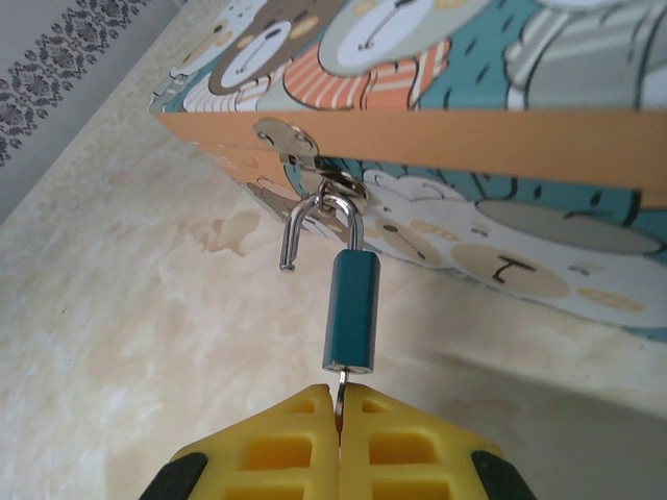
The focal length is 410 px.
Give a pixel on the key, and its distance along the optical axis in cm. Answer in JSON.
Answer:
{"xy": [341, 382], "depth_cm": 8.9}

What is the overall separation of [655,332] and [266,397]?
0.113m

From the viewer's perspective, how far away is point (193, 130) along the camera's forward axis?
131 millimetres

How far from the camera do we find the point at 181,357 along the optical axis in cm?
18.0

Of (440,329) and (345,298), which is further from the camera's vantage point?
(440,329)

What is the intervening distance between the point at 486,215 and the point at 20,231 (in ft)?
1.820

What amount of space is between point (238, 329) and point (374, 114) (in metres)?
0.124

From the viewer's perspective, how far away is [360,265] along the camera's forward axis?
90mm

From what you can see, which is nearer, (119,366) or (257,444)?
(257,444)

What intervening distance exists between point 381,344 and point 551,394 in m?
0.049

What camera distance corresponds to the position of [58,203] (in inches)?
17.31

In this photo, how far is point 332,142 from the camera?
8.5 centimetres

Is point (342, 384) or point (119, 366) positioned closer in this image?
point (342, 384)

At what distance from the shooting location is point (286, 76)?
9.3 cm

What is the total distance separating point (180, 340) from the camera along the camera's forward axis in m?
0.188

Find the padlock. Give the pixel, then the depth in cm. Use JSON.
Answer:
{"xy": [351, 310], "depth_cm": 8.5}

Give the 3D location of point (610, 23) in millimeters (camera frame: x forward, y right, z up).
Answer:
(49, 33, 28)

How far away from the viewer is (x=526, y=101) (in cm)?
5.1

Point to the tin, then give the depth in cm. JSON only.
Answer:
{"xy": [438, 129], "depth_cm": 6.4}

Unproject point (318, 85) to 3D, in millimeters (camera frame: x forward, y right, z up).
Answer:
(81, -3, 34)
